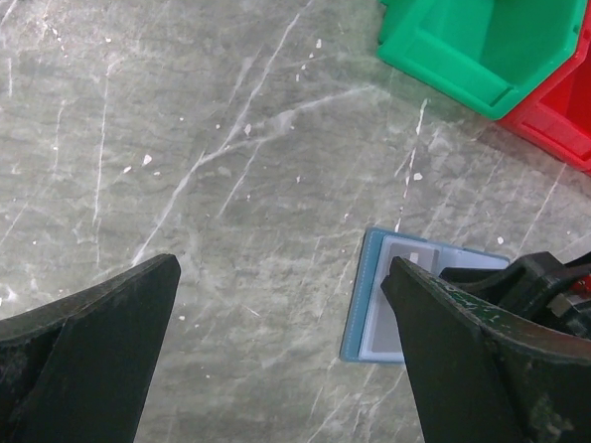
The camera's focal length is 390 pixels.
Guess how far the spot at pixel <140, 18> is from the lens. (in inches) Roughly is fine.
Maybe 9 inches.
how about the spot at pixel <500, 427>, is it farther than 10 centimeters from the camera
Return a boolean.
false
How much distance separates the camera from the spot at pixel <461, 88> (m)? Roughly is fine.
About 0.29 meters.
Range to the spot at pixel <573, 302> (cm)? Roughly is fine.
Approximately 16 centimeters.
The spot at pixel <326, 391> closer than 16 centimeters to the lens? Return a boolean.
false
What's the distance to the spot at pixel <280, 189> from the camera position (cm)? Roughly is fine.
27 centimeters.
